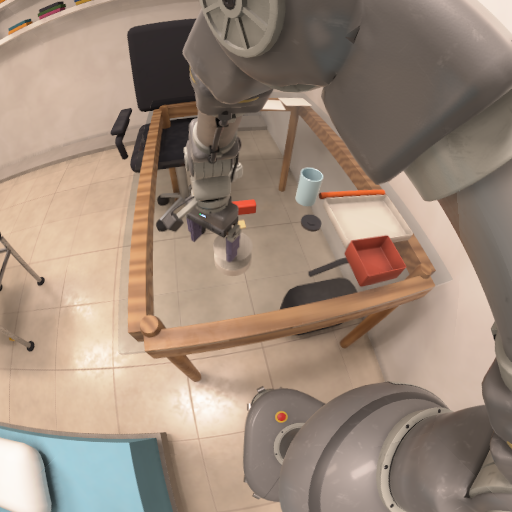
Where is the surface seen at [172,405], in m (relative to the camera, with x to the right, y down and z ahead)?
(-0.401, 0.719, 1.062)

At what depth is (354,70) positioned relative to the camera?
0.063 m

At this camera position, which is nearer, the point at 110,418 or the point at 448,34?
the point at 448,34

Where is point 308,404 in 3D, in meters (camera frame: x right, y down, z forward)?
(0.206, 0.582, 0.890)

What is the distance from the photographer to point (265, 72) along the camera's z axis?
0.090 meters

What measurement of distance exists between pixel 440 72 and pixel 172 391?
135.3 cm

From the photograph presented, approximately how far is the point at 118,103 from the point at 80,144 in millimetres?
647

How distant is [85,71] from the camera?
5.689 ft

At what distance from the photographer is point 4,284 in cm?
129.8

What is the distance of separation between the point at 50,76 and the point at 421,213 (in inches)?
129.50

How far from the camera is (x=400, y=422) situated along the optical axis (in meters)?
0.256

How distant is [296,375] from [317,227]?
83.5 cm

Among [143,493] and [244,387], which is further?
[244,387]

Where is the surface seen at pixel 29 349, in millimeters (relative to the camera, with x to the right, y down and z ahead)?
(-1374, 567, 1078)

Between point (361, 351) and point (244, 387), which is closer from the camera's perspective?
point (244, 387)

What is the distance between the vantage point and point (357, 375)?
1.202m

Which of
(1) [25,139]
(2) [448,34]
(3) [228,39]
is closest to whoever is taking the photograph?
(2) [448,34]

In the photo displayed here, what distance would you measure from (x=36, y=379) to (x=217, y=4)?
5.762 ft

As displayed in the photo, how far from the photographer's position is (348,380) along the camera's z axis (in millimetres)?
1186

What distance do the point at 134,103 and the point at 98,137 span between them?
1.911 feet

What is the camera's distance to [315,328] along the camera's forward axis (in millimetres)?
649

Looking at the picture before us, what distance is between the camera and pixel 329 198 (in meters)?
0.758

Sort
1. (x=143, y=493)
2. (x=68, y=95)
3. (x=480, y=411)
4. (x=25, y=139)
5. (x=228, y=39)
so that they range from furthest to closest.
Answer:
(x=25, y=139)
(x=68, y=95)
(x=143, y=493)
(x=480, y=411)
(x=228, y=39)
